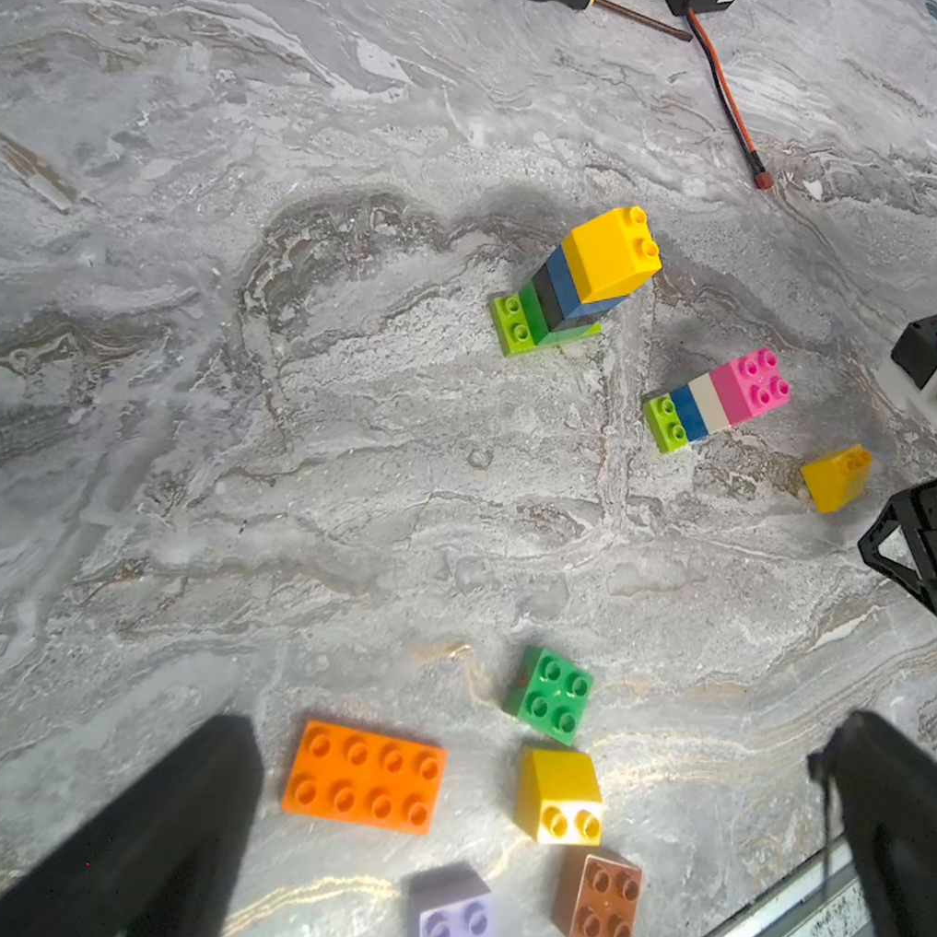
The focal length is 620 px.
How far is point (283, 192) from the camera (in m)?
0.326
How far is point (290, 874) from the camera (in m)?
0.253
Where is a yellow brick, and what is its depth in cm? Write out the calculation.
Position in the image: (614, 254)
Endpoints: (570, 271), (653, 240)
Apparent span = √((653 − 570)² + (271 − 240)²) = 89 px
Actual span ≈ 4.1 cm
Depth = focal length × actual span / apparent span = 620 × 4.1 / 89 = 28.6 cm
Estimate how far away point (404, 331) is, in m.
0.333
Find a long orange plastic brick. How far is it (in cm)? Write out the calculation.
Position in the image: (362, 777)
Endpoints: (294, 764), (437, 796)
Apparent span = √((437 − 294)² + (796 − 764)²) = 147 px
Actual span ≈ 6.2 cm
Depth = focal length × actual span / apparent span = 620 × 6.2 / 147 = 26.1 cm
